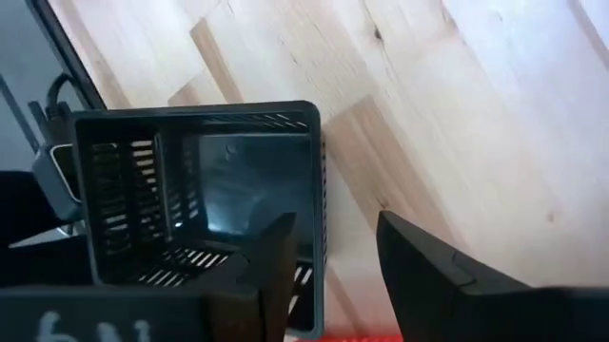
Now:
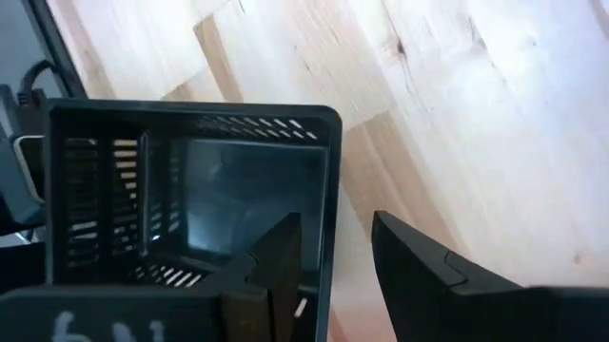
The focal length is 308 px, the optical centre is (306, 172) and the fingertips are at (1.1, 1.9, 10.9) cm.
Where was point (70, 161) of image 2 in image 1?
[97, 165]
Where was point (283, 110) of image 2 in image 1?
[269, 107]
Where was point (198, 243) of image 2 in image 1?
[216, 227]
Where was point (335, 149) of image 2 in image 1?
[316, 138]
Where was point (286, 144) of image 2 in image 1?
[283, 133]
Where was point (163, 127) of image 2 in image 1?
[172, 127]
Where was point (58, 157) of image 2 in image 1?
[86, 162]
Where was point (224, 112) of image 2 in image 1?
[220, 113]
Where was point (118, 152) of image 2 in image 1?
[136, 152]
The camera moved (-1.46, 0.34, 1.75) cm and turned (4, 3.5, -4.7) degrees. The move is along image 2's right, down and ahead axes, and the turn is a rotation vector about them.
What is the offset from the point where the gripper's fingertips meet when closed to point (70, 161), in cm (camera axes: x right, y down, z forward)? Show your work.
Same point in image 1: (97, 165)
Lens distortion: small
Without the rotation = (97, 165) rotated by (-4, -3.5, 4.7) degrees = (69, 168)
Disparity in y = 168 - 161 = 7 px, too small to triangulate
Estimated depth ≈ 16.4 cm
Right of the camera = (x - centre x) × depth / focal length = (70 - 306) × 16.4 / 308 = -12.6 cm
Down from the camera = (y - centre y) × depth / focal length = (161 - 172) × 16.4 / 308 = -0.6 cm
From the fingertips = (right, down, depth) - fingertips = (-12.6, -0.6, 16.4) - (1.1, 1.9, 10.9) = (-13.7, -2.5, 5.5) cm
Between the fingers? no
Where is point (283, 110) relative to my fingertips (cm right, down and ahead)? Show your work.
Same point in image 1: (269, 107)
Lens distortion: small
Without the rotation = (269, 107) rotated by (-4, -3.5, 4.7) degrees = (255, 125)
Disparity in x = 255 - 283 = -28 px
Pixels from centre = 255 - 306 = -51 px
Depth = (focal length × move right - pixels from centre × move ahead) / disparity = (308 × (-1.46) - (-51) × 1.75) / (-28) = (-449.68 - (-89.25)) / (-28) = -360.43 / (-28) = 12.9 cm
Right of the camera = (x - centre x) × depth / focal length = (283 - 306) × 12.9 / 308 = -1.0 cm
Down from the camera = (y - centre y) × depth / focal length = (110 - 172) × 12.9 / 308 = -2.6 cm
From the fingertips = (right, down, depth) - fingertips = (-1.0, -2.6, 12.9) - (1.1, 1.9, 10.9) = (-2.1, -4.5, 2.0) cm
Between the fingers? no
